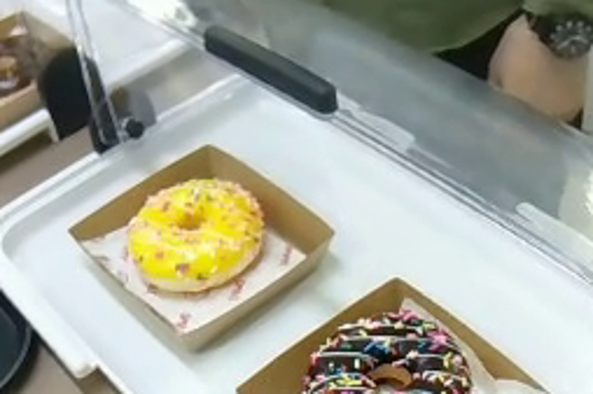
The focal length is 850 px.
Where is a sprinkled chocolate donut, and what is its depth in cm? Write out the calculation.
Position in the image: (388, 383)
Endpoints: (307, 389), (470, 381)
Span in the image = √((470 - 307)² + (389 - 381)²) = 163 px
Actual span ≈ 9.0 cm
Depth = focal length × actual span / span in the image = 850 × 9.0 / 163 = 46.9 cm
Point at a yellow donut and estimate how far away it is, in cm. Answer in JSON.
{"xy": [194, 234], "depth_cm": 55.0}
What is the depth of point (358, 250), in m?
0.562
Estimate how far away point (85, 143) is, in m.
0.723
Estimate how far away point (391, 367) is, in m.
0.470
